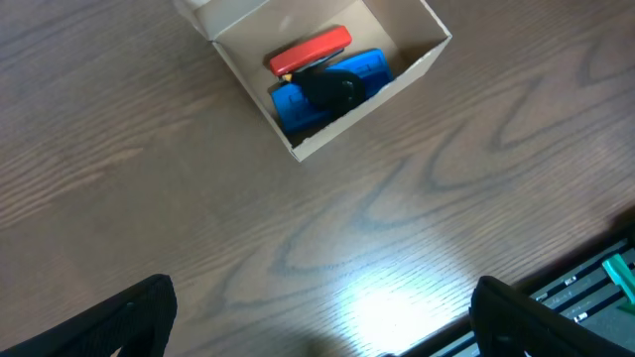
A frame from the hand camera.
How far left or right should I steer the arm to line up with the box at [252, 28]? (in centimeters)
7.1 cm to the left
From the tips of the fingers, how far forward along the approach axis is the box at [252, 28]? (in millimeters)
306 mm
